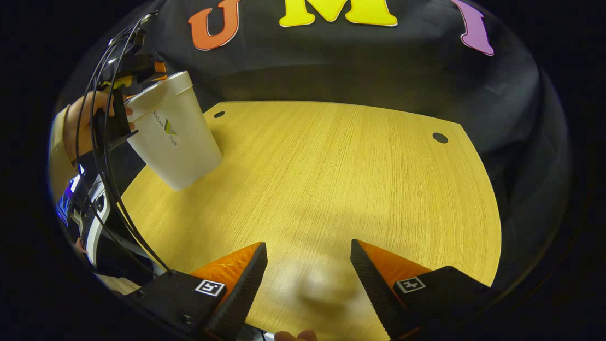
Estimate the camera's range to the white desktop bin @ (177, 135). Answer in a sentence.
The image puts the white desktop bin @ (177, 135) at a depth of 302 millimetres.
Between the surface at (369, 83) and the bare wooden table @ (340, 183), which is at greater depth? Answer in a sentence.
Out of the surface at (369, 83) and the bare wooden table @ (340, 183), the one further from the camera is the surface at (369, 83).
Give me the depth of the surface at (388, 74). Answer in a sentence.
The image puts the surface at (388, 74) at a depth of 416 millimetres.
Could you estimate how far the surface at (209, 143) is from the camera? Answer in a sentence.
Relative to the camera, the surface at (209, 143) sits at a depth of 379 millimetres.
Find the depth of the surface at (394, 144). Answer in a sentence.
The surface at (394, 144) has a depth from the camera of 405 millimetres.
